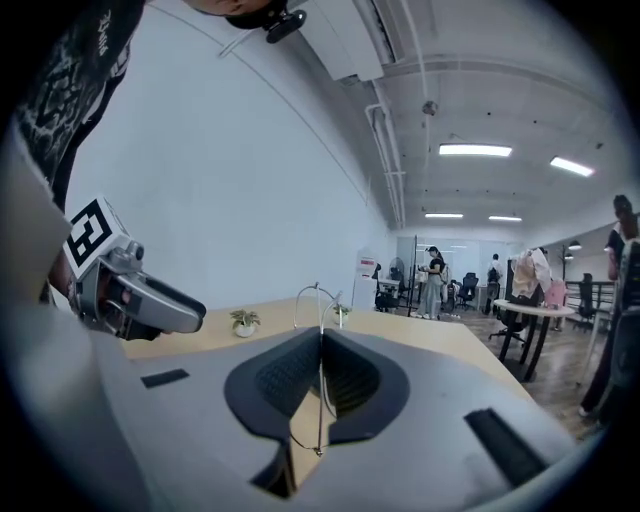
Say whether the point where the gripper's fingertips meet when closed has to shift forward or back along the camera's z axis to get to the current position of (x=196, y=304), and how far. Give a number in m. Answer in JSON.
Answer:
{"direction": "forward", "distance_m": 0.067}

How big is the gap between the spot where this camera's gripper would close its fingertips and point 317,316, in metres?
0.60

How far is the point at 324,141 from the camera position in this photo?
4.287ft

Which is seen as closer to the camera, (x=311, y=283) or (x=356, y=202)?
(x=311, y=283)

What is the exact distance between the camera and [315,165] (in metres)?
1.22

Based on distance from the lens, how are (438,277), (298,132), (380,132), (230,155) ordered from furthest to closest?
(438,277) > (380,132) > (298,132) > (230,155)

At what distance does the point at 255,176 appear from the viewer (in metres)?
0.75

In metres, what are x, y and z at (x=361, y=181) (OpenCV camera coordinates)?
(0.670, -1.172, 2.326)

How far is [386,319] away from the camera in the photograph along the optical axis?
68.2cm

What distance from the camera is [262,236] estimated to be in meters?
0.82

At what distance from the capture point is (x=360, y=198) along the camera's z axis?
2.27 meters

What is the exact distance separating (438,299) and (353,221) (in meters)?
2.75

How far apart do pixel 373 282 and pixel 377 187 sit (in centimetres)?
243.9

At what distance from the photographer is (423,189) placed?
12.461ft

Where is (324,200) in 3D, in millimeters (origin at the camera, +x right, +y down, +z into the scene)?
(31, -485, 1374)

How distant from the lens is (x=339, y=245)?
5.515ft

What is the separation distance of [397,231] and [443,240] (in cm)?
156.7

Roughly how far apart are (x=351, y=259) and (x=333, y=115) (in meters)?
1.90

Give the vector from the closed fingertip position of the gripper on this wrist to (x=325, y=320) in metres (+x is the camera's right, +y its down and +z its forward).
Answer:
(0.026, 0.247, 0.516)

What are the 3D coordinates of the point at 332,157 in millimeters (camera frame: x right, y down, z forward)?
(122, -1023, 1472)

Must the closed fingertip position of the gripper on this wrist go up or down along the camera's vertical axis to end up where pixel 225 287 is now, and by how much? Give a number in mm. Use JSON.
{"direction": "down", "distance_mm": 117}

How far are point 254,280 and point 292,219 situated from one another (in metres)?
0.48

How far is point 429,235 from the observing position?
4.37m

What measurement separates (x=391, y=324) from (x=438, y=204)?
17.783 ft

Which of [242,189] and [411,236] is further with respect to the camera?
[411,236]

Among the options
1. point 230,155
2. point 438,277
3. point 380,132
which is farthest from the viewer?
point 438,277

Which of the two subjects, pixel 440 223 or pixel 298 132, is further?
pixel 440 223
